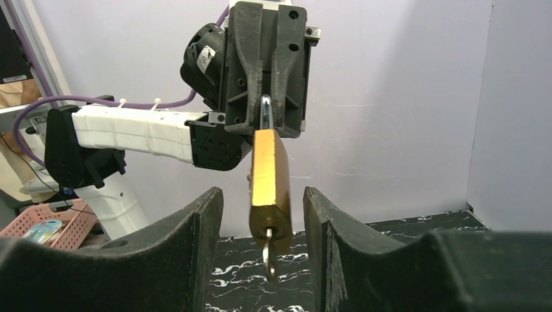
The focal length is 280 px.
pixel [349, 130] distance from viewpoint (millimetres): 734
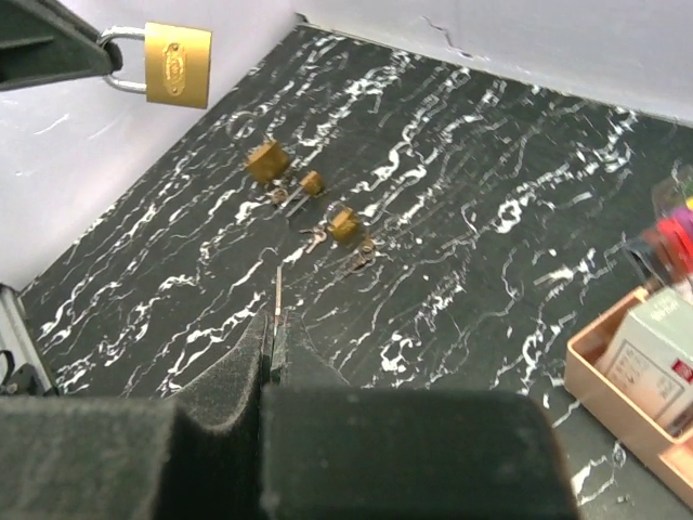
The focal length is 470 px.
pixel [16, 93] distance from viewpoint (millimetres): 648
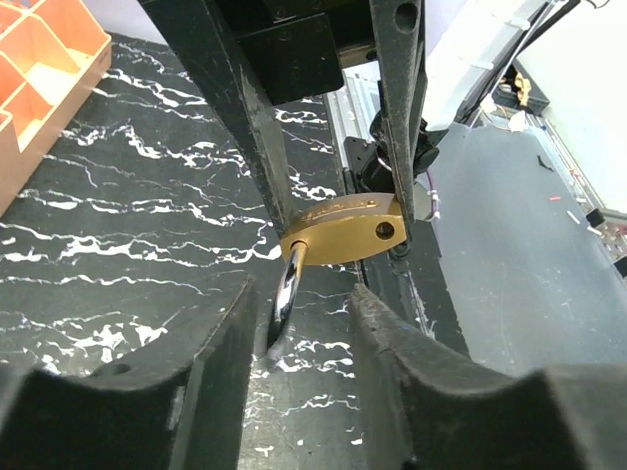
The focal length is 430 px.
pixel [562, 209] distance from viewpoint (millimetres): 810
